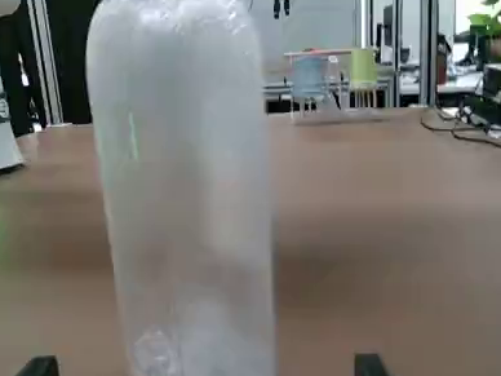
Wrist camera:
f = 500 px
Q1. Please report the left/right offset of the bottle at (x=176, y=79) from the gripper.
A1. Left 20 millimetres.

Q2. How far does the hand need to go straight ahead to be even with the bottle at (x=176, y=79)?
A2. ~79 millimetres.

